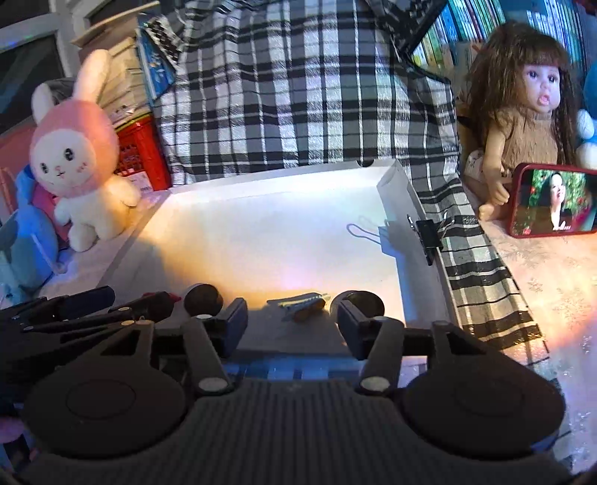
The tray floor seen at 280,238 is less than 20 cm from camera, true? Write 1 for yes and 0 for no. 0
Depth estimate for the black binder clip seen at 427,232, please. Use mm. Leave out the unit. 200
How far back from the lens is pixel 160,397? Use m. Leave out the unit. 0.047
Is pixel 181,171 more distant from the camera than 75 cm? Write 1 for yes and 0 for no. 0
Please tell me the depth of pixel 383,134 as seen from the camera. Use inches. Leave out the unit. 12.4
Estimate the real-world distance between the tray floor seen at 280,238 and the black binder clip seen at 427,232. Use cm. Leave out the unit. 14.3
